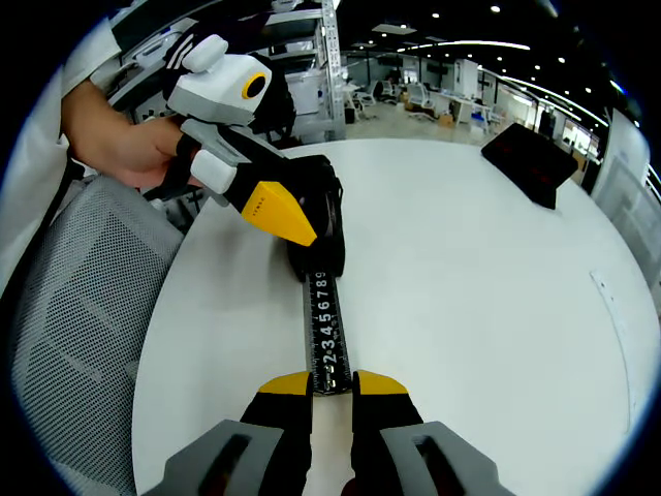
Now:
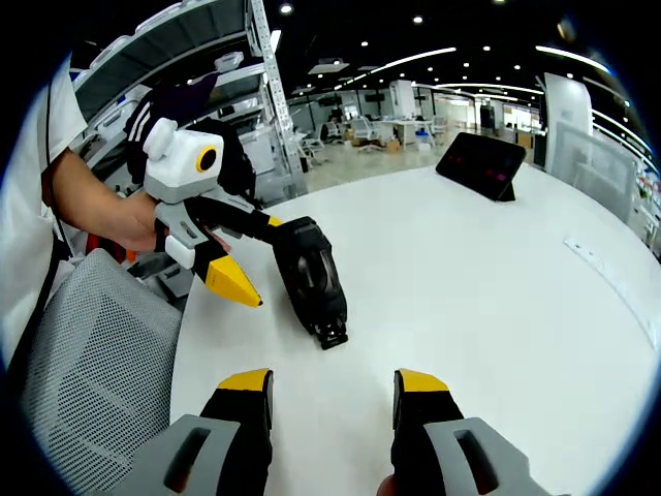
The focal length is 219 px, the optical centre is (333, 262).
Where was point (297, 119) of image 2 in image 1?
[353, 71]
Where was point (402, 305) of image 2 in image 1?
[406, 276]
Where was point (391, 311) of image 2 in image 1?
[393, 279]
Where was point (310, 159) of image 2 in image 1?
[358, 112]
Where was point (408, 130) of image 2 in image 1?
[464, 110]
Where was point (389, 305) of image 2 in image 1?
[393, 272]
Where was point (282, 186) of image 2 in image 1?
[322, 130]
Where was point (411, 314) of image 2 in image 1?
[413, 289]
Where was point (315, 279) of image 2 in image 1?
[314, 221]
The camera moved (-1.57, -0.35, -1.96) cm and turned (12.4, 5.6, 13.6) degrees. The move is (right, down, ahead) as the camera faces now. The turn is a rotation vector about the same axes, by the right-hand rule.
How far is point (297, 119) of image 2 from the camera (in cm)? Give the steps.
Same point in image 1: (353, 71)
Lens distortion: too large to triangulate
Depth by eye ≈ 436.4 cm
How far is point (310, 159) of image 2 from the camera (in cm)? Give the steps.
Same point in image 1: (358, 112)
Lens distortion: too large to triangulate
Depth by eye ≈ 372.0 cm
